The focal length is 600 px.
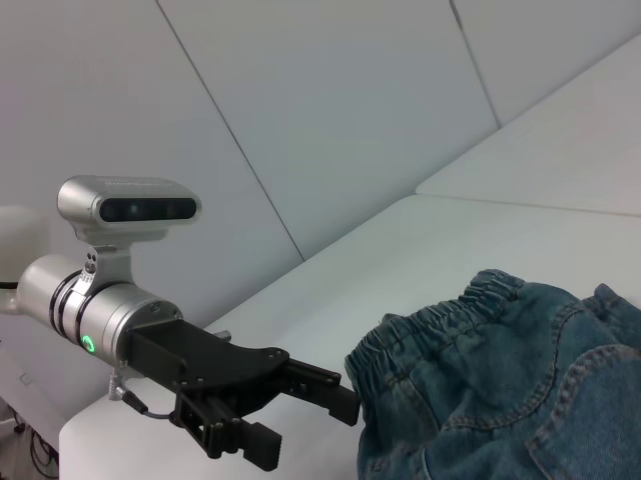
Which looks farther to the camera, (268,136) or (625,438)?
(268,136)

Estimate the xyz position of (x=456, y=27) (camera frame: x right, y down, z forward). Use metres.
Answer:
(0.195, -0.324, 0.922)

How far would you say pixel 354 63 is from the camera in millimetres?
877

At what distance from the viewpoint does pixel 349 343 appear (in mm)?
624

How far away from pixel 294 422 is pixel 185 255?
37.9 centimetres

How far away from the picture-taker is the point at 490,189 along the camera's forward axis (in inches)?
31.30

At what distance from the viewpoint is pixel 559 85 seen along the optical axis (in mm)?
1014

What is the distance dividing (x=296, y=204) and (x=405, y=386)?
0.47 meters

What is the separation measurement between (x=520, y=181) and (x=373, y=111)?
251 mm

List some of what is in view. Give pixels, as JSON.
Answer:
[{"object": "waistband", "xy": [441, 325]}]

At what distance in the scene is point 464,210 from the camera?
77.9 centimetres

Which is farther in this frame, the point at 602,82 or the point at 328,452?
the point at 602,82

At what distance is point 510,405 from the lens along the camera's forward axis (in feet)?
1.29

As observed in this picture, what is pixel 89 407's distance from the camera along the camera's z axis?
31.93 inches

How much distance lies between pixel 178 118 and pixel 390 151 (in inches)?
12.59

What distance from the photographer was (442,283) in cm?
64.0

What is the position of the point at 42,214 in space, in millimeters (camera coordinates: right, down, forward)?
(-355, -34, 765)

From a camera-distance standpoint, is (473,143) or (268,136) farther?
(473,143)
